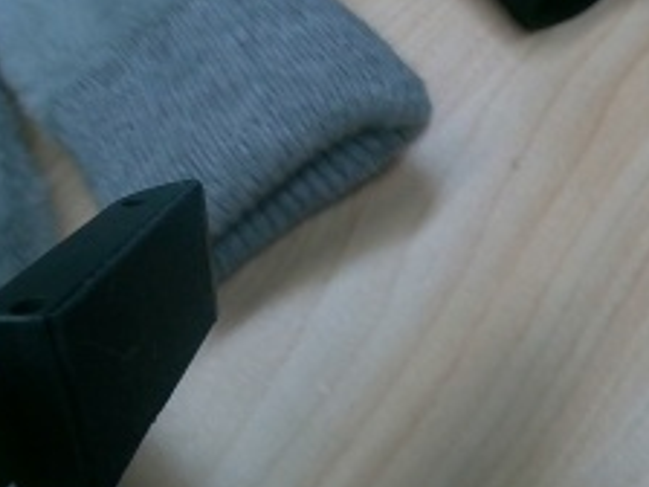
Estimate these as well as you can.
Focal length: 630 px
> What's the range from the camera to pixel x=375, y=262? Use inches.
About 7 inches from the camera.
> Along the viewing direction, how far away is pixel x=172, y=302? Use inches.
The camera is 3 inches from pixel x=172, y=302.
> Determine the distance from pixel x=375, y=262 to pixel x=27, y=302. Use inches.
Best guess: 4 inches.
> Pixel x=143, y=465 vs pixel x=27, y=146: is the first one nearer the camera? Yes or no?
Yes
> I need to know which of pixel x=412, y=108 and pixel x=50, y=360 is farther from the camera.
Pixel x=412, y=108 is the farther one.
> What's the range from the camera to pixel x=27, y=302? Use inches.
The camera is 3 inches from pixel x=27, y=302.
